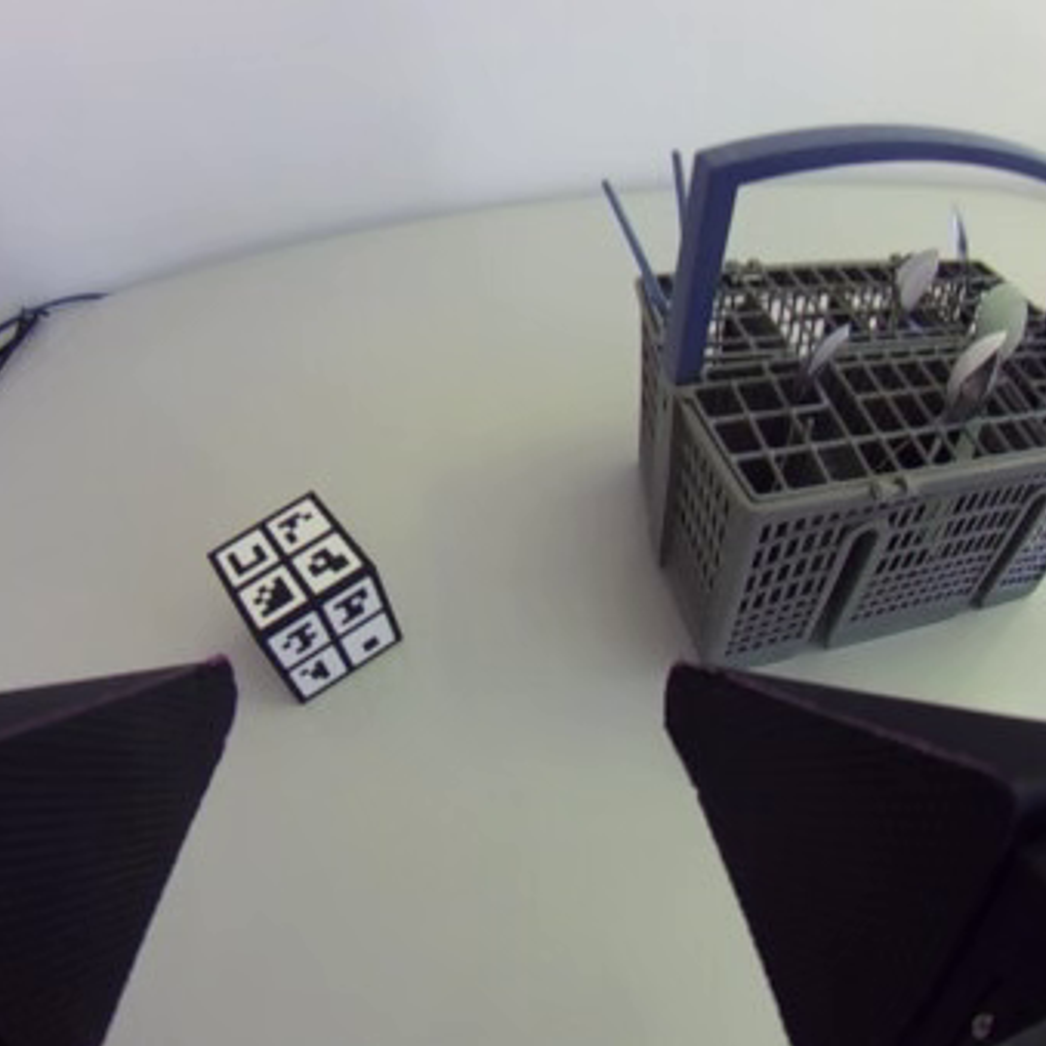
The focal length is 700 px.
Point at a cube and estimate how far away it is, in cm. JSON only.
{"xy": [297, 569], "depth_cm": 29.9}
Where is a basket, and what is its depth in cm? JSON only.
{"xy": [859, 519], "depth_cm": 21.8}
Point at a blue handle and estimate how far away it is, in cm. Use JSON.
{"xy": [819, 149], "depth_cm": 18.4}
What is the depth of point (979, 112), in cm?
55.1
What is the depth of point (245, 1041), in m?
0.21
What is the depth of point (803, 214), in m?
0.57
